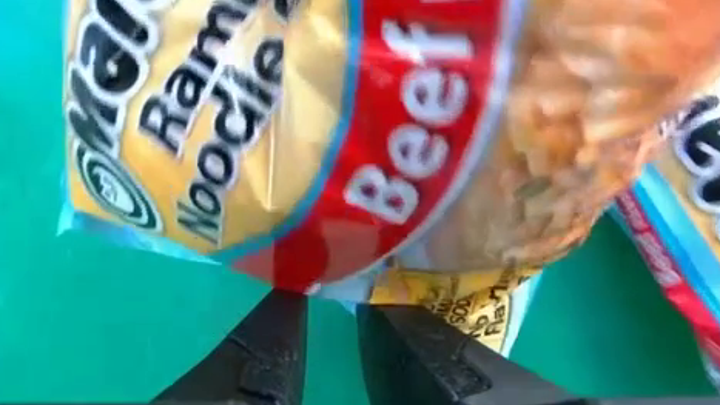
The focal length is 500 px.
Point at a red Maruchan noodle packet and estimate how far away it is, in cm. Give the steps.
Pixel: (352, 133)
Endpoints: (65, 121), (656, 121)
Size in the image = 656 − 65 = 591 px
True size ≈ 8.0 cm
Depth = focal length × true size / size in the image = 500 × 8.0 / 591 = 6.8 cm
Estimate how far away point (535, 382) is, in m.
0.062
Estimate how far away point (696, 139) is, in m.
0.102
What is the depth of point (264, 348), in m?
0.072
